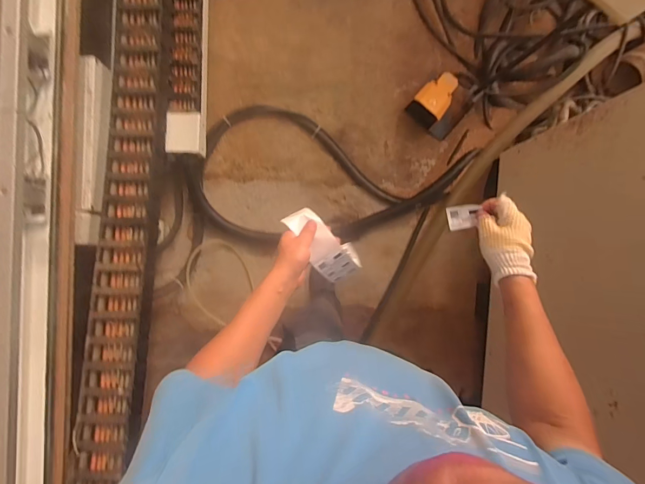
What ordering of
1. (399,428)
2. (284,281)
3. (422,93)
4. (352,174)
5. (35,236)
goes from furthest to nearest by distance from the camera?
(352,174)
(422,93)
(35,236)
(284,281)
(399,428)

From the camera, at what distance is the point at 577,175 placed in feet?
3.20

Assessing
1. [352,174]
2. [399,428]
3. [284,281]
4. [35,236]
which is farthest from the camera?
[352,174]

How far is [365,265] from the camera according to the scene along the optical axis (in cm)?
151.4

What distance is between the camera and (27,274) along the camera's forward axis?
2.715 feet

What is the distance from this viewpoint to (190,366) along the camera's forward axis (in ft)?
1.69

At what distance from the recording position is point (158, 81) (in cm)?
108.8

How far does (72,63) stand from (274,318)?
0.95 meters

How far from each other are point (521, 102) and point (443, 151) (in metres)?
0.35

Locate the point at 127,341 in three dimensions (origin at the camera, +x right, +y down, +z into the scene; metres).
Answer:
(-0.542, 0.276, 0.999)

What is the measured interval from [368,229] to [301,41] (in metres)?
0.84

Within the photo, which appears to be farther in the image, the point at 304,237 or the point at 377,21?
the point at 377,21

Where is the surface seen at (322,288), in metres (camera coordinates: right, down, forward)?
(-0.001, 0.189, 1.462)

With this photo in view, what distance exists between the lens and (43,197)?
33.77 inches

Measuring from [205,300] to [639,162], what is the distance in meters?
1.44

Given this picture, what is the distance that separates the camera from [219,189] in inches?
59.64

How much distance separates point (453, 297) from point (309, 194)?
760mm

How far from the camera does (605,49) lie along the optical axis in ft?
4.61

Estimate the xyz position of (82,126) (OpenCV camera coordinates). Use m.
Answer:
(-0.706, -0.338, 1.055)

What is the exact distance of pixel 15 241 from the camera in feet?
2.59

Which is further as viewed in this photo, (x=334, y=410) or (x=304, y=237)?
(x=304, y=237)

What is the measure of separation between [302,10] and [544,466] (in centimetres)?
173.4

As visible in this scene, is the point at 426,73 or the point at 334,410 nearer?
the point at 334,410
